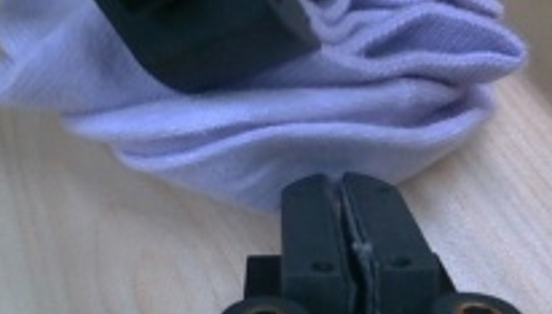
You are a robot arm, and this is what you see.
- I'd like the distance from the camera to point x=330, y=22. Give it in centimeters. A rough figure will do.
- That's 9 cm.
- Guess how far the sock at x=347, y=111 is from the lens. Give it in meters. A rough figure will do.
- The sock at x=347, y=111 sits about 0.09 m away.
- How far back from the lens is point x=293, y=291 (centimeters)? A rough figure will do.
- About 7 cm.
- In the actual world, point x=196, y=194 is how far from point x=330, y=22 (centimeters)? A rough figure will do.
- Estimated: 5 cm.
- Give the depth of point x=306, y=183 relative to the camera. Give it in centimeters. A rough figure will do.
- The depth is 9 cm.
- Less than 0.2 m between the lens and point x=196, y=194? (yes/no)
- yes
